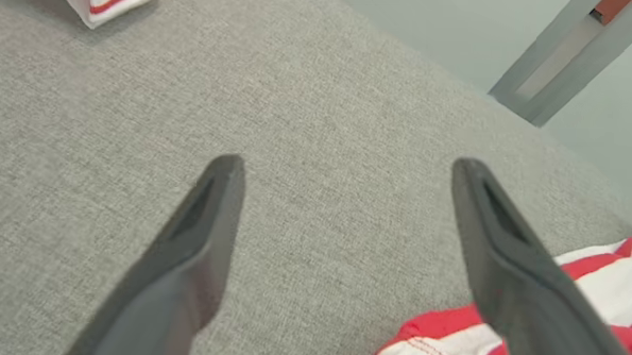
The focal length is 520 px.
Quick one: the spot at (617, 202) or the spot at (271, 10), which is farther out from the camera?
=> the spot at (617, 202)
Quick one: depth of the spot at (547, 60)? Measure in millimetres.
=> about 688 mm
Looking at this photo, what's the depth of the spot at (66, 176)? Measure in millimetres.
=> about 201 mm
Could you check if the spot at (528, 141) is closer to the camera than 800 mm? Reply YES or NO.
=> YES
